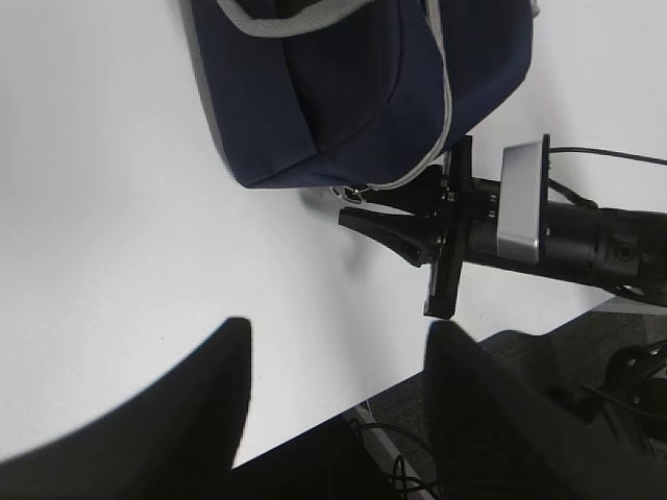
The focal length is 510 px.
1. How far off is the spot at pixel (28,435) from whoever took this picture?
1: 23.9 in 2: 13.1 in
2
2. Does the spot at pixel (305,302) lie beyond 6.9 in of the camera?
1: Yes 2: No
1
3. Based on this photo, what's the distance between the spot at pixel (80,218) and the spot at pixel (28,435)?
1: 3.2 in 2: 5.7 in
2
4. Which is further off, the spot at pixel (281,271) or the spot at pixel (80,218)?
1: the spot at pixel (80,218) 2: the spot at pixel (281,271)
2
5. Would you say the spot at pixel (627,269) is behind the spot at pixel (565,20), depth-wise, from the camera's view?
1: Yes 2: No
2
6. How far is the spot at pixel (565,20) from the spot at pixel (76,272)?
1: 22.3 in 2: 55.0 in 3: 35.0 in
1
7. If I'm looking through this camera, how far away is the spot at pixel (76,272)?
1: 6.7 in 2: 13.9 in
2
